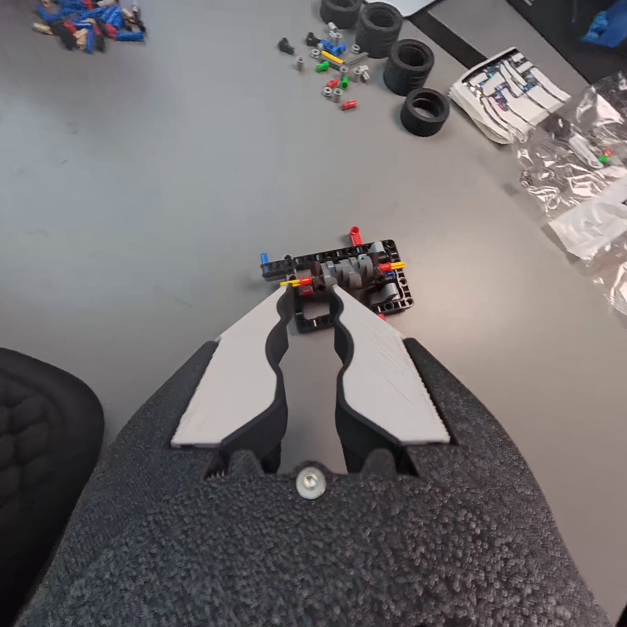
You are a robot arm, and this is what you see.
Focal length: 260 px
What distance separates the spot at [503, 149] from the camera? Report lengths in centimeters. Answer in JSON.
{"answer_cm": 25.3}

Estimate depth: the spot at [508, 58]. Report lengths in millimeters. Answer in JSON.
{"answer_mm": 269}

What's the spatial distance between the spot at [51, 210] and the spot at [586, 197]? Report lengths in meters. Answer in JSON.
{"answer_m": 0.440}

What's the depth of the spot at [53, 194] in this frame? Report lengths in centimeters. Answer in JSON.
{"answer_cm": 20.2}

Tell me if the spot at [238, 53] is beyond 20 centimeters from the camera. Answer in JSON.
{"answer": true}

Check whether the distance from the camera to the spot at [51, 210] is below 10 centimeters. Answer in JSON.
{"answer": false}

